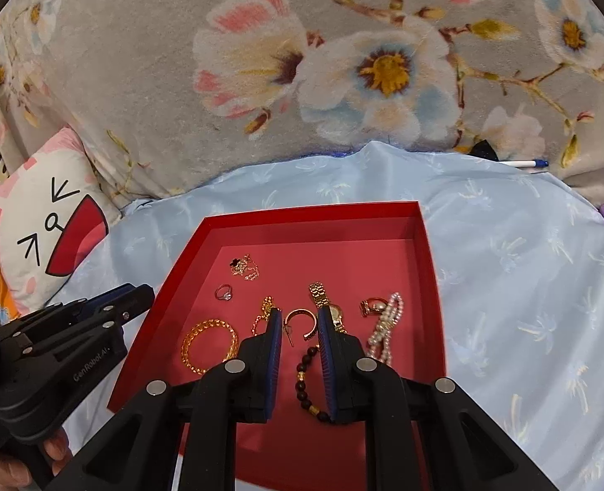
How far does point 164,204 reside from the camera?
44.0cm

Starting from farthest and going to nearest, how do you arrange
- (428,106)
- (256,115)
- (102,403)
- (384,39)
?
(256,115) → (428,106) → (384,39) → (102,403)

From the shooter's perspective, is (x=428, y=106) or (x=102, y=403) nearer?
(x=102, y=403)

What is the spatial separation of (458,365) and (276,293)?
0.588 ft

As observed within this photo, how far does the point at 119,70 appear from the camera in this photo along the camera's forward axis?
0.854 feet

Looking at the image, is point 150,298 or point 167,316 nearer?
point 150,298

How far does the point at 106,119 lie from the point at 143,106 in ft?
0.35

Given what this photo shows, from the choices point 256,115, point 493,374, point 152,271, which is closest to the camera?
point 493,374

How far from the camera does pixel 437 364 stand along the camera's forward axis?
13.3 centimetres

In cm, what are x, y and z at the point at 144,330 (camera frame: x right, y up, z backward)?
(-14.3, -7.6, -19.4)

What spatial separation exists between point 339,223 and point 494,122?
288 mm

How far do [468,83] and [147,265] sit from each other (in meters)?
0.51

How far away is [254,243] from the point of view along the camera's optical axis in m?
0.31

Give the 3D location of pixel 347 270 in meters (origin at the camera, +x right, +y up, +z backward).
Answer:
(0.045, -0.024, -0.250)

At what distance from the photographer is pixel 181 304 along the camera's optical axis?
0.25 meters

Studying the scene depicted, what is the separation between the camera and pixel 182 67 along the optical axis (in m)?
0.27

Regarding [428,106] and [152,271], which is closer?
[428,106]

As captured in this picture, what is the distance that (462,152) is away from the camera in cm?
33.2

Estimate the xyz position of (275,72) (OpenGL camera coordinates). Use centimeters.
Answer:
(-3.4, 22.5, -28.1)

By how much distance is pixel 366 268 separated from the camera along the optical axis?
0.25m

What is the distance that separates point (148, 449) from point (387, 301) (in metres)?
0.21

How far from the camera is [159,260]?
1.077ft

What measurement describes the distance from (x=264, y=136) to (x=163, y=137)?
0.18m
